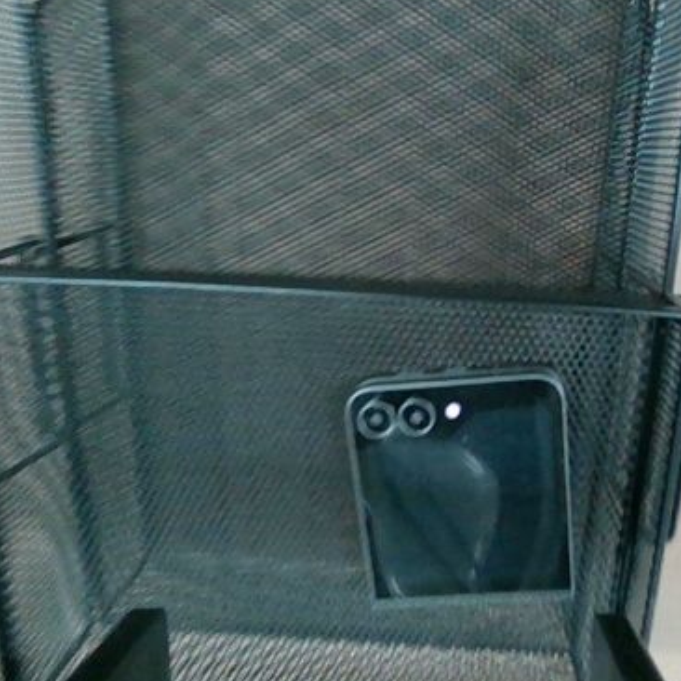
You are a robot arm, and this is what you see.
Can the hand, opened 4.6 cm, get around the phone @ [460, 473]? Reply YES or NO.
NO.
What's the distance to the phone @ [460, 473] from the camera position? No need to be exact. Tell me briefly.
Estimated at 24 cm.
